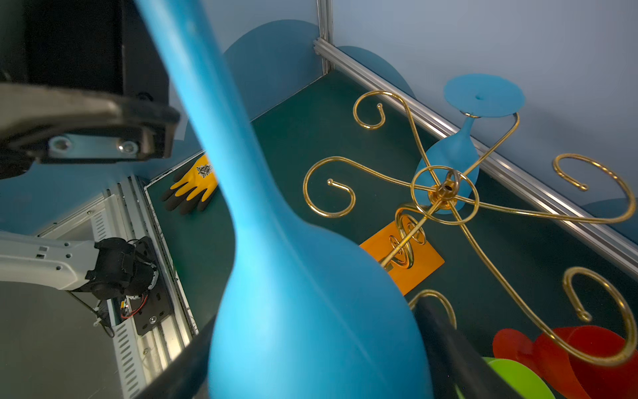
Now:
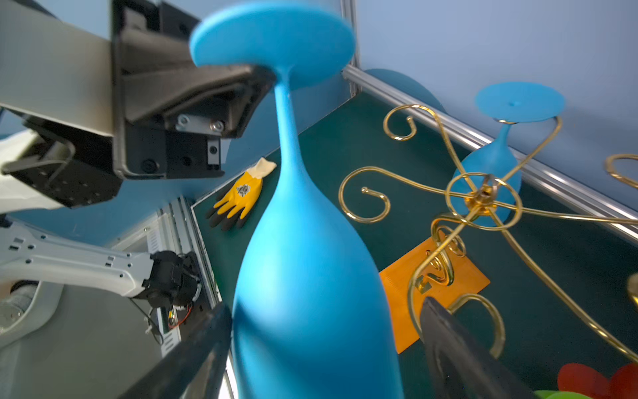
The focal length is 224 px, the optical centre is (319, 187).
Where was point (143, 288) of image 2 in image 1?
[86, 281]
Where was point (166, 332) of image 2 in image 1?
[119, 323]
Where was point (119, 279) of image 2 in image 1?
[55, 272]
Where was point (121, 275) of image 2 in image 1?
[57, 268]
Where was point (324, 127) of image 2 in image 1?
[294, 105]
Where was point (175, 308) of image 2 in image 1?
[129, 298]
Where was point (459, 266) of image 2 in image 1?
[418, 249]
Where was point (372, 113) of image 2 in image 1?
[343, 93]
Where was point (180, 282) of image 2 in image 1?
[132, 271]
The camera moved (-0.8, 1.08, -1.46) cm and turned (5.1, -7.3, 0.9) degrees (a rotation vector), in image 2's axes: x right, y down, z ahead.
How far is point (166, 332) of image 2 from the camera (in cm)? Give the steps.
Match in image 1: (119, 323)
Lens distortion: small, but non-square pixels can throw off triangulation
Depth ≈ 50.6 cm
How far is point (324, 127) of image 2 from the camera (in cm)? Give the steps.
Match in image 1: (294, 105)
Lens distortion: small
With the camera's turn undone = (294, 105) rotated by (-5.1, 7.3, -0.9) degrees = (322, 128)
Parallax in x = 322 - 324 = -2 px, too small to triangulate
Depth ≈ 80.6 cm
